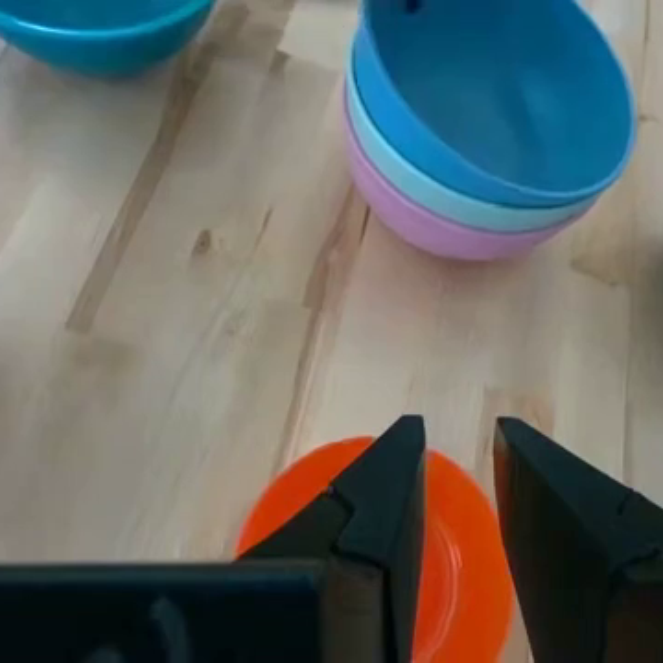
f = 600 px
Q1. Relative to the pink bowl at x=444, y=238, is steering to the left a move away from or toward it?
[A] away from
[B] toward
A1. A

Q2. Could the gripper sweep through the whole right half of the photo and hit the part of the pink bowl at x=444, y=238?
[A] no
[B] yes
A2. B

